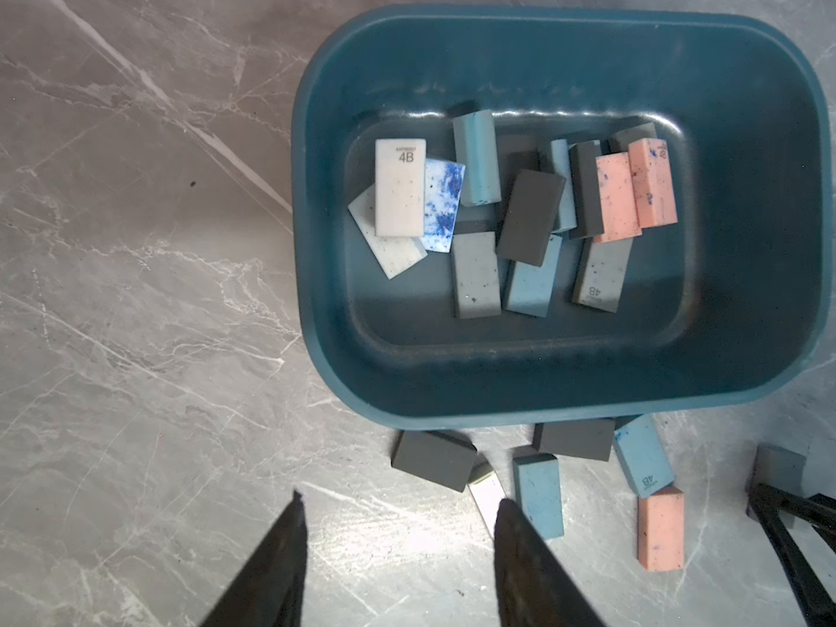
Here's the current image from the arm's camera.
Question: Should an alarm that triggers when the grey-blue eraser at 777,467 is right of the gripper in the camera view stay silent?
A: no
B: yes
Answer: A

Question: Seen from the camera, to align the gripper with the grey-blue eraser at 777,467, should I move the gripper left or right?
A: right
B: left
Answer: A

